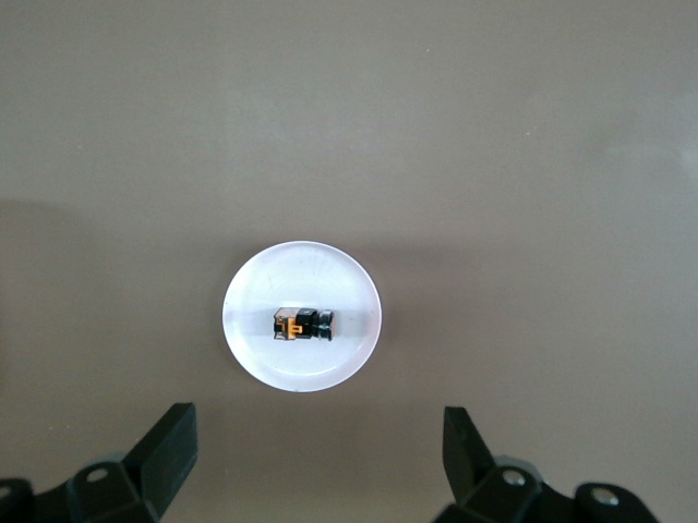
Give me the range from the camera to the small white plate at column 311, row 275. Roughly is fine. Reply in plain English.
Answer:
The camera sees the small white plate at column 311, row 275 at a depth of 50 centimetres.
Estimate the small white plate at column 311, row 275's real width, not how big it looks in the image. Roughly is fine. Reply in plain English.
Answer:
The small white plate at column 311, row 275 is approximately 18 centimetres in width.
